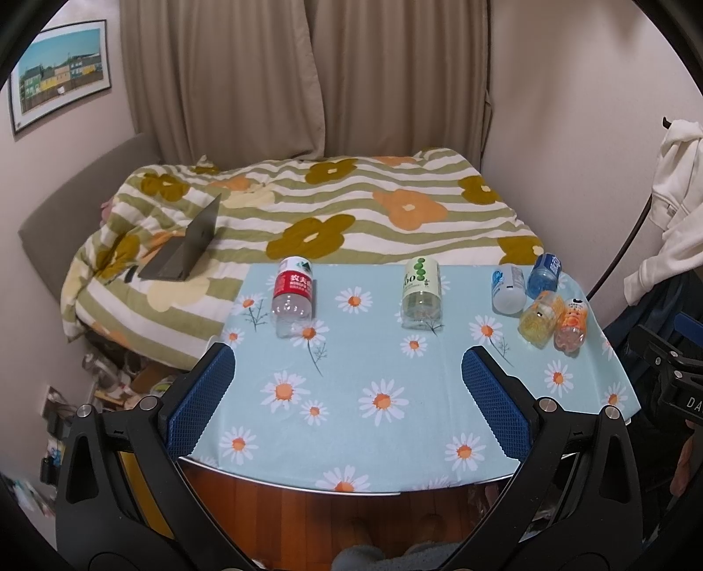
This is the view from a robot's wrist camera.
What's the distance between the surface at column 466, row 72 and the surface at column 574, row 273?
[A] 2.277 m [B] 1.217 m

B

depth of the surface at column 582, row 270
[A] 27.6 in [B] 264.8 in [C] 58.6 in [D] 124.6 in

A

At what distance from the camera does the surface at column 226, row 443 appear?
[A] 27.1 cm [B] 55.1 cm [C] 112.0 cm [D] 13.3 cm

A

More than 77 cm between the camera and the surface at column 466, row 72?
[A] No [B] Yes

B

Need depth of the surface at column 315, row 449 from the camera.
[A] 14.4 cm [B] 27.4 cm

B

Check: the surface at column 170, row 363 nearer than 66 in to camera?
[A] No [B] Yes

B

